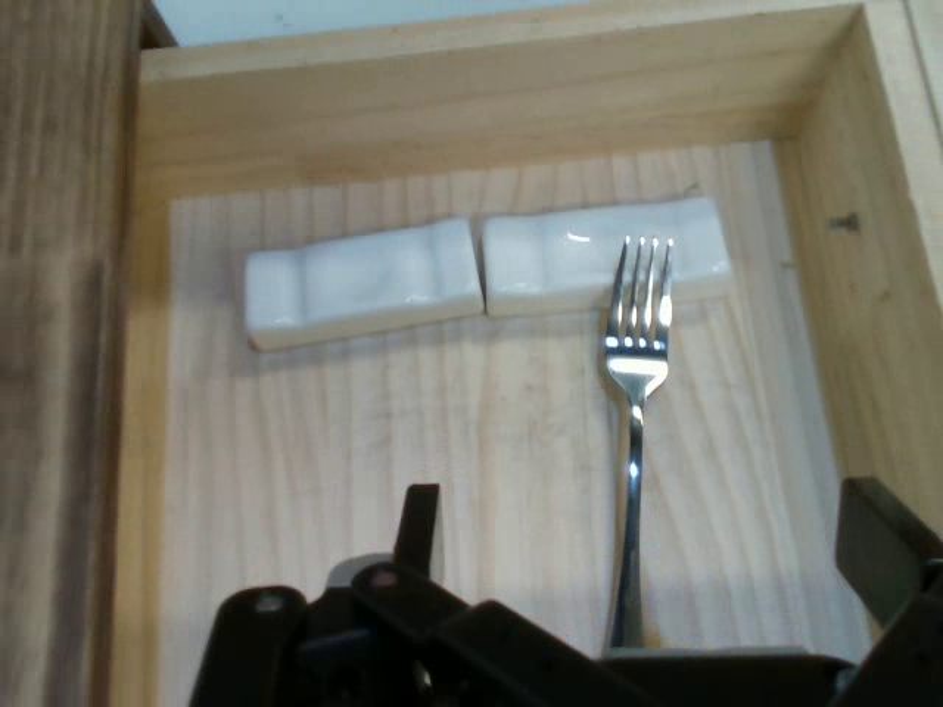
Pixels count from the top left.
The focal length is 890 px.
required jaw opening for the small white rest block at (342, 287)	4 cm
